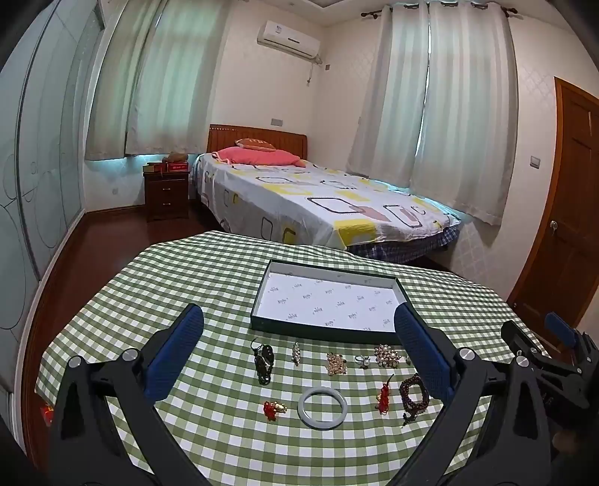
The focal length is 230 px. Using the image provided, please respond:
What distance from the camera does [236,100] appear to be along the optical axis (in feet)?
7.394

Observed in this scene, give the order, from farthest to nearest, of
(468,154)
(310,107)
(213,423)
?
(310,107)
(468,154)
(213,423)

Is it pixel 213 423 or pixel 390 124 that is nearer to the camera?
pixel 213 423

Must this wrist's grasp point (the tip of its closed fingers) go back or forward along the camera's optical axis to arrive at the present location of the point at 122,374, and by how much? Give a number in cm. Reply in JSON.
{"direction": "back", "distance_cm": 7.9}

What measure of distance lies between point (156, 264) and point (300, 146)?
2.864m

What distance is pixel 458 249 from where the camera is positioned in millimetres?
1631

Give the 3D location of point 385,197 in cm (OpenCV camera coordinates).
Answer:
(59.5, -30.0, 150.6)

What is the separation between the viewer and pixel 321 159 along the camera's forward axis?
286.0 cm

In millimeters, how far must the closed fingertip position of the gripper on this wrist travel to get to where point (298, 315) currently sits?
327

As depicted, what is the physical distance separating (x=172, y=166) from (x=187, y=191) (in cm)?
29.8

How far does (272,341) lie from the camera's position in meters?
0.368

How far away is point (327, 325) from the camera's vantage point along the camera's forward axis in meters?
0.424

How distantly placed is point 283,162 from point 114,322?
88.17 inches

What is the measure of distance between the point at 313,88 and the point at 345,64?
61.8cm

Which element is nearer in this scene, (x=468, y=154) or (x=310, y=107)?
(x=468, y=154)

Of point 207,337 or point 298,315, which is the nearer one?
point 207,337

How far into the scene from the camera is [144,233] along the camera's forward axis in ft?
5.485

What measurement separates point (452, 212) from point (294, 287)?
173.9cm

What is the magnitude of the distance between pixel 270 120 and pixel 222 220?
174.4 cm

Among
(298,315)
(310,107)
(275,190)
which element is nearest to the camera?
(298,315)

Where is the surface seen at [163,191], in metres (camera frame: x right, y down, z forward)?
(-1.288, -0.471, 1.864)

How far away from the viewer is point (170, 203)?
196.2 centimetres

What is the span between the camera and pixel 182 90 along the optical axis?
1775mm

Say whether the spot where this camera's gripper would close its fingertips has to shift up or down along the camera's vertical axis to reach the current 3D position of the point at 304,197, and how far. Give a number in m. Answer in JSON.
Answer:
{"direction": "up", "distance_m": 0.240}

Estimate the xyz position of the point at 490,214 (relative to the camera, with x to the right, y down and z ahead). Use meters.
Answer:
(1.456, -0.202, 1.302)

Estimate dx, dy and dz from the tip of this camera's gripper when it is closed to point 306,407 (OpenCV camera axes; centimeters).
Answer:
(0.9, 19.5, 12.7)

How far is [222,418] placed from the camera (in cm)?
21.9
